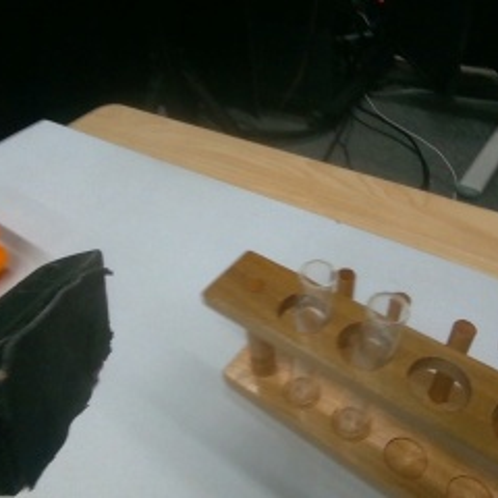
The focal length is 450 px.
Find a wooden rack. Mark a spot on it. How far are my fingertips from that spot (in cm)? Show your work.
Where the fingertips would meet: at (294, 274), depth ≈ 11.2 cm
Wooden rack: at (461, 438), depth ≈ 15.1 cm
Forward = object depth − fingertip depth = 15.1 − 11.2 = 3.9 cm
Right of the fingertips ≈ 6.0 cm
Down from the fingertips ≈ 5.8 cm
Distance = √(forward² + right² + down²) = √(3.9² + 6.0² + 5.8²) = 9.2 cm
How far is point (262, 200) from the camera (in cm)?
39.5
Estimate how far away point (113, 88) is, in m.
1.43
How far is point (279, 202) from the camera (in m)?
0.39
